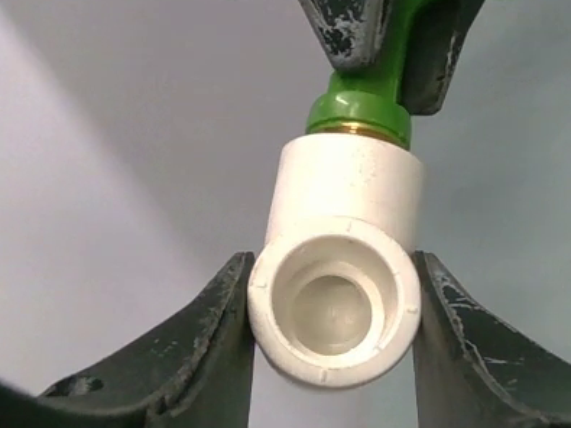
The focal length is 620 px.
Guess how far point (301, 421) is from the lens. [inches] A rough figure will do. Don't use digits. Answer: Thirty-one inches
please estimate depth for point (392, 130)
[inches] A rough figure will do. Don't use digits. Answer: Six inches
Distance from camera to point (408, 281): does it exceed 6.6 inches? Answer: No
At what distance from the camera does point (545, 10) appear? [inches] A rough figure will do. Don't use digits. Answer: Twenty-four inches
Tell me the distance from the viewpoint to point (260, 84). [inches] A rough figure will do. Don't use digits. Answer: Thirty-three inches
